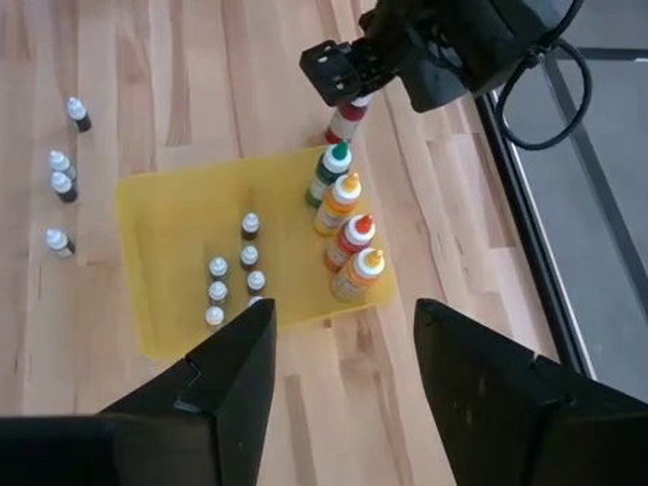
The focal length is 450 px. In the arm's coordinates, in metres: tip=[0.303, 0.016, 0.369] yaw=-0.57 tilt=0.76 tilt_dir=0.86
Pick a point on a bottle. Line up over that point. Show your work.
Bottle: at (339, 201)
Going straight down, the gripper lands at: (270, 404)
Error right in the picture ≈ 0.058 m
Error up in the picture ≈ 0.193 m
Picture right, in the arm's axes = (cos(yaw), sin(yaw)) = (cos(-0.57), sin(-0.57)) = (0.842, -0.540)
Picture up, in the arm's axes = (-sin(yaw), cos(yaw)) = (0.540, 0.842)
Move = error right * picture right + error up * picture up = 0.058 * (0.842, -0.540) + 0.193 * (0.540, 0.842) = (0.153, 0.131) m
Target = tip + move = (0.303, 0.016) + (0.153, 0.131) = (0.456, 0.147) m
Distance to move = sqrt(0.153^2 + 0.131^2) = 0.201 m
Lined up to begin with (within 0.02 m)? 0.201 >= 0.02, so no
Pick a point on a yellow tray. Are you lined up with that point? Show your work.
Yellow tray: at (183, 207)
Going straight down, the gripper lands at: (270, 404)
Error right in the picture ≈ -0.109 m
Error up in the picture ≈ 0.213 m
Picture right, in the arm's axes = (cos(yaw), sin(yaw)) = (cos(-0.57), sin(-0.57)) = (0.842, -0.540)
Picture up, in the arm's axes = (-sin(yaw), cos(yaw)) = (0.540, 0.842)
Move = error right * picture right + error up * picture up = -0.109 * (0.842, -0.540) + 0.213 * (0.540, 0.842) = (0.023, 0.238) m
Target = tip + move = (0.303, 0.016) + (0.023, 0.238) = (0.326, 0.254) m
Distance to move = sqrt(0.023^2 + 0.238^2) = 0.239 m
Lined up (within 0.02 m)? 0.239 >= 0.02, so no
